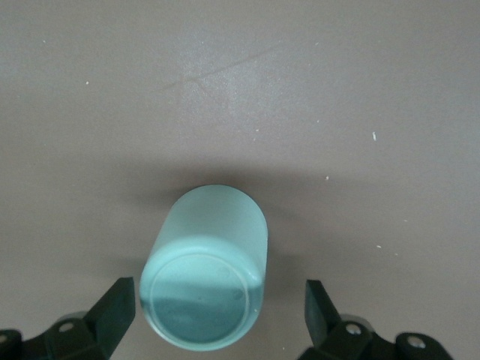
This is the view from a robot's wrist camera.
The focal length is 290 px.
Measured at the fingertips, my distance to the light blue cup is 1.7in.
